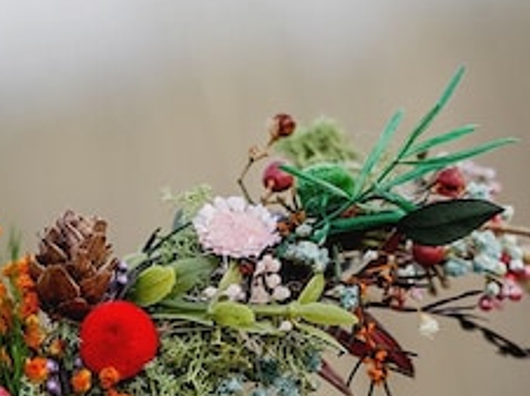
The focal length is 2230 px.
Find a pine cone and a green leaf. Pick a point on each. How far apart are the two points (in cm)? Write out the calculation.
Pine cone: pixel (73, 265), depth ≈ 49.2 cm
Green leaf: pixel (449, 221), depth ≈ 50.2 cm
Offset in the image plane ≈ 8.5 cm
Depth offset = 50.2 - 49.2 = 1.0 cm
Total distance = √(offset in the image plane² + depth offset²) = √(8.5² + 1.0²) = 8.6 cm
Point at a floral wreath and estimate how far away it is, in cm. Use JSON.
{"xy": [184, 392], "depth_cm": 50.0}
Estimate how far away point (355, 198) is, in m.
0.51
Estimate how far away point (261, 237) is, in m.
0.50
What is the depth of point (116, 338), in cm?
49.1
